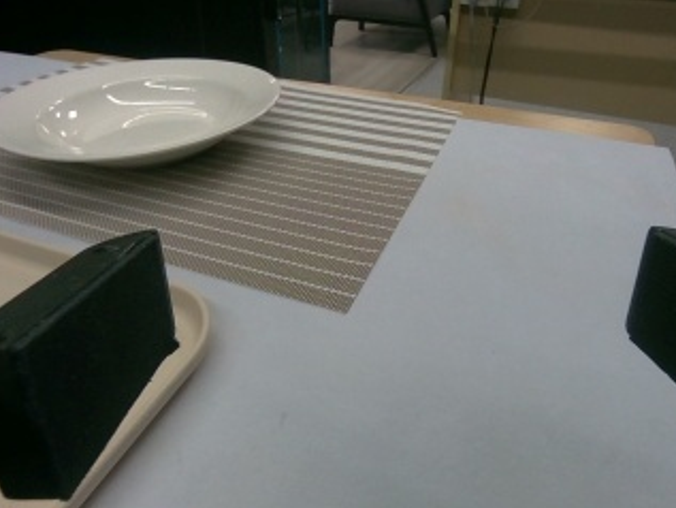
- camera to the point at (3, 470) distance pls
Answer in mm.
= 63
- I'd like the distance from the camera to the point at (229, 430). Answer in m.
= 0.178
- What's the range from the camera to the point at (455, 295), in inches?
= 9.2
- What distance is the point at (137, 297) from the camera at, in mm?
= 82
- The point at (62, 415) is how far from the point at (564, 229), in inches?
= 10.9
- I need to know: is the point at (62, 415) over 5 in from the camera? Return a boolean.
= False
